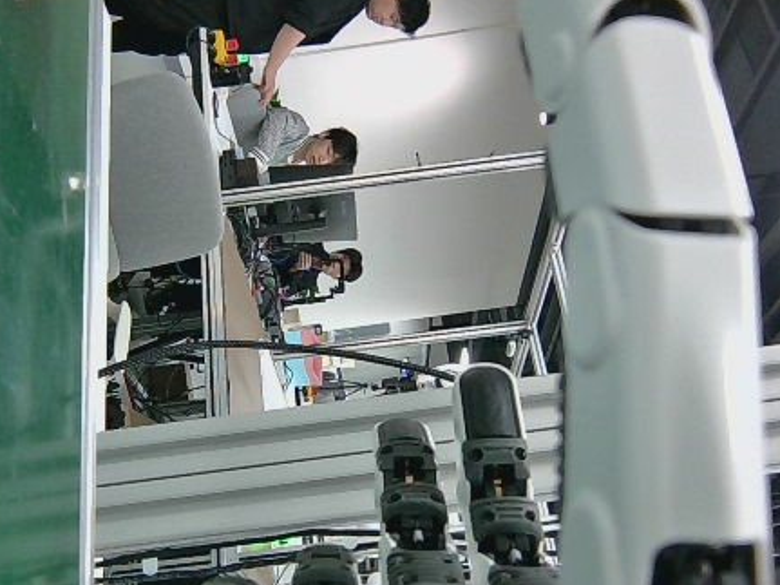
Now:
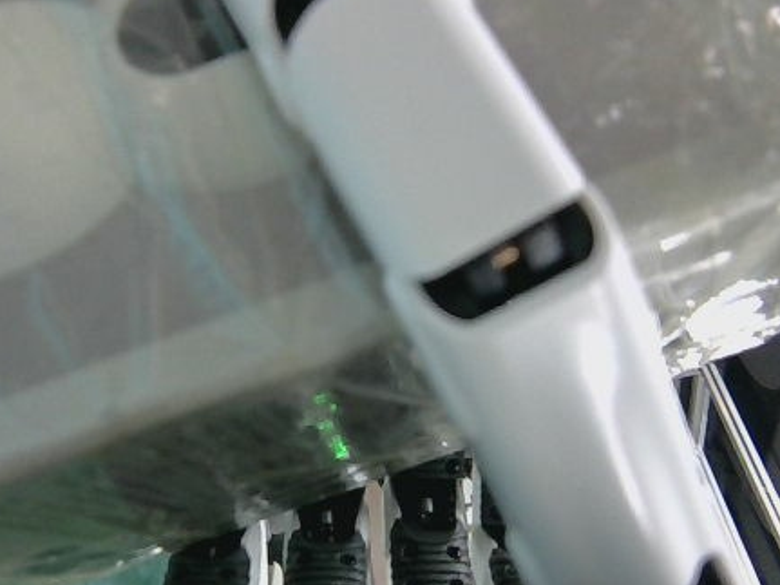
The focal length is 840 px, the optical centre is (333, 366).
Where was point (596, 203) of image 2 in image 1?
moved
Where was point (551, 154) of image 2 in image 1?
moved
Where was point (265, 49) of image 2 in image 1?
moved
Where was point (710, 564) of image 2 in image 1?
on the gripper
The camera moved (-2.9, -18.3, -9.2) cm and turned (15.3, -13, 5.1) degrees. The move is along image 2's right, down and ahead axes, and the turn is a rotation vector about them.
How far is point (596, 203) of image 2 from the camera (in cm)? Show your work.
Match in image 1: it moved, so can't triangulate
Depth by eye ≈ 7.3 cm
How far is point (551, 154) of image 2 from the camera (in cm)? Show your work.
Match in image 1: it moved, so can't triangulate
Depth by eye ≈ 7.2 cm
